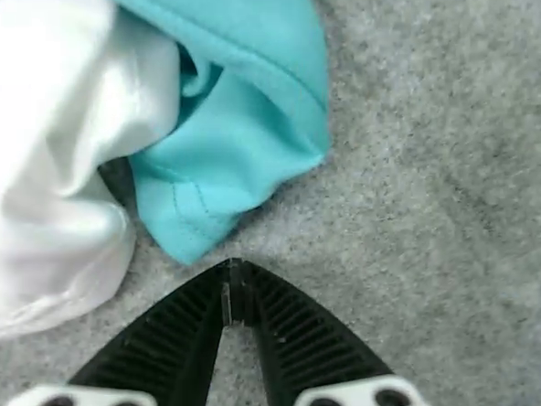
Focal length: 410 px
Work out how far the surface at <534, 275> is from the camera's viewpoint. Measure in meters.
0.130 meters

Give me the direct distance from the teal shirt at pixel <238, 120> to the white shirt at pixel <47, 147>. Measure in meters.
0.038 meters

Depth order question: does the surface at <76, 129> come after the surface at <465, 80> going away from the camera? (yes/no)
no

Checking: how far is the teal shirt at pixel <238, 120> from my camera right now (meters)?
0.090 meters

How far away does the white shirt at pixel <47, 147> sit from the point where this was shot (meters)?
0.078 meters

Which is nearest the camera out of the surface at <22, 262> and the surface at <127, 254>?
the surface at <22, 262>

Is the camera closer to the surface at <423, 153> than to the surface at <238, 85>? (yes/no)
no

